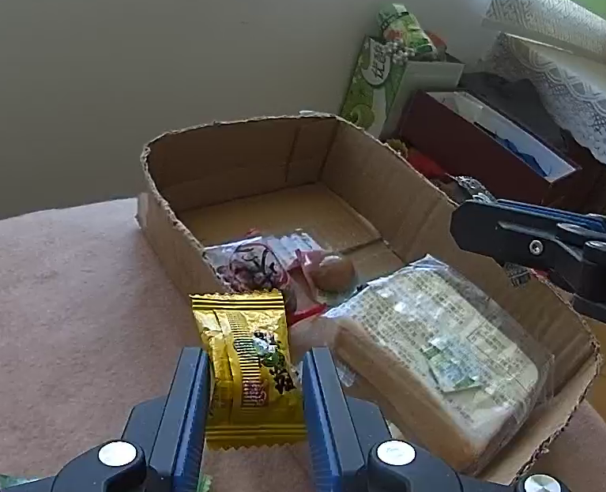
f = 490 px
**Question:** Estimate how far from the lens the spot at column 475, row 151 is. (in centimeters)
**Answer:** I'd estimate 79.6 centimeters.

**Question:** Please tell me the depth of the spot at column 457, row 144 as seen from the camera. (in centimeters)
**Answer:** 82.0 centimeters from the camera.

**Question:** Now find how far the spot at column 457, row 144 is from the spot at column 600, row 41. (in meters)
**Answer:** Approximately 1.036 meters.

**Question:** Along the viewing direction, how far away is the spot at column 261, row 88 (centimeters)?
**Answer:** About 81.5 centimeters.

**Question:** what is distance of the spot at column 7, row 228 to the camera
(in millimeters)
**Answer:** About 274 millimeters from the camera.

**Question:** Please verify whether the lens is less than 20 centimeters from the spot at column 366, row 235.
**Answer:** Nope.

